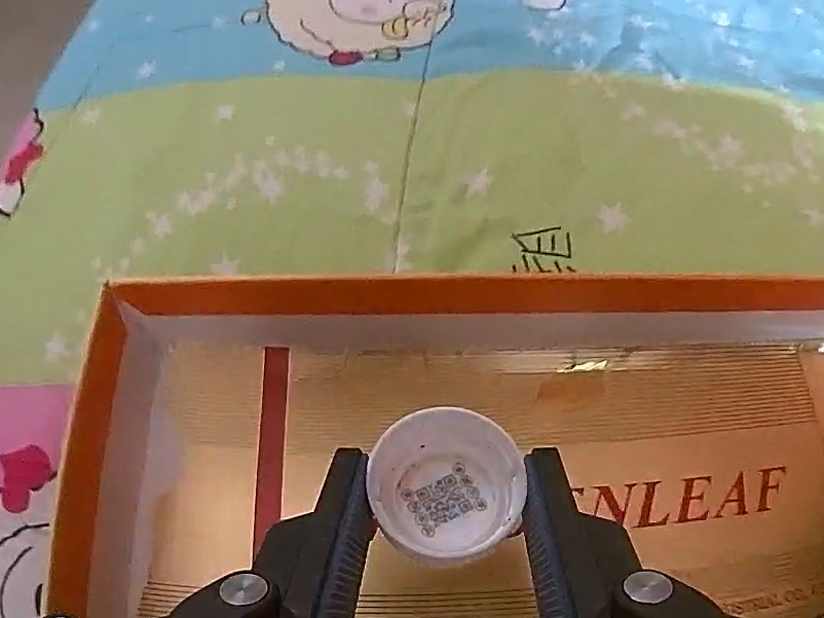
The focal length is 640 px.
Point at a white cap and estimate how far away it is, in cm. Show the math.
Position in the image: (448, 473)
Endpoints: (446, 407), (446, 564)
Apparent span = 564 − 407 = 157 px
Physical span ≈ 3.1 cm
Depth = focal length × physical span / apparent span = 640 × 3.1 / 157 = 12.6 cm
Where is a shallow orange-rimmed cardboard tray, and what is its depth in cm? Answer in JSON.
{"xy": [739, 417], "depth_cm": 15.7}
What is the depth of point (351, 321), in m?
0.149
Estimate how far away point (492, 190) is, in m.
0.198
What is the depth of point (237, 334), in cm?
15.2
